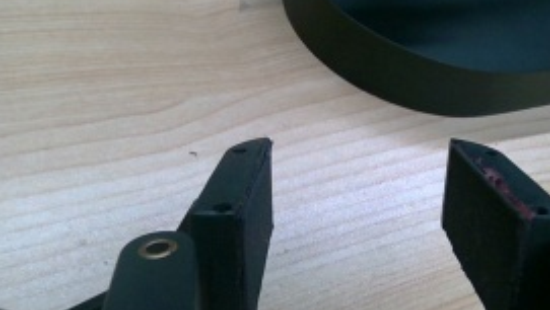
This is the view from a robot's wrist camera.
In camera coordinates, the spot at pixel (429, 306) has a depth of 14.2 centimeters.
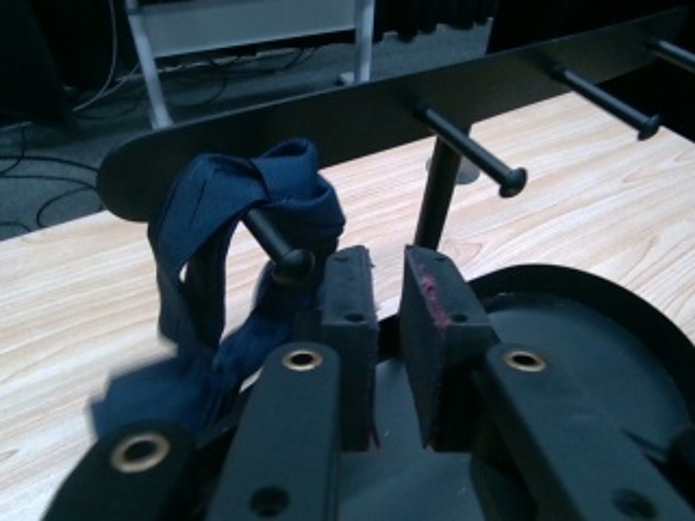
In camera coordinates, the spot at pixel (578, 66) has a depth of 17.7 centimeters.
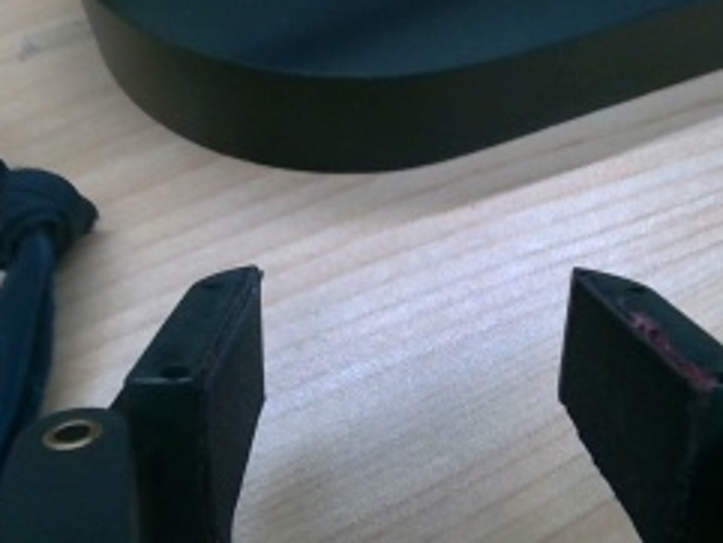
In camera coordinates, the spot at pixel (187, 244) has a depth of 14.8 centimeters.
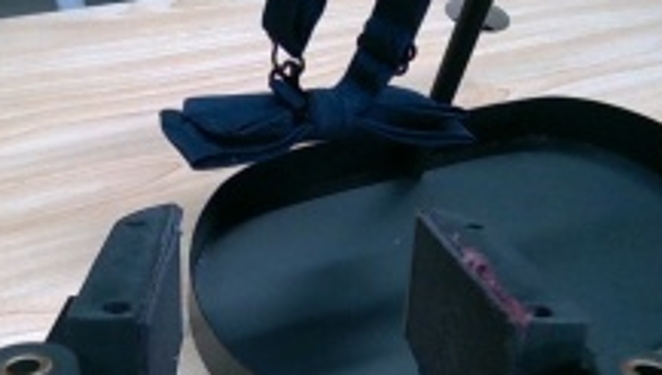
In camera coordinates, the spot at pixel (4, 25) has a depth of 41.8 centimeters.
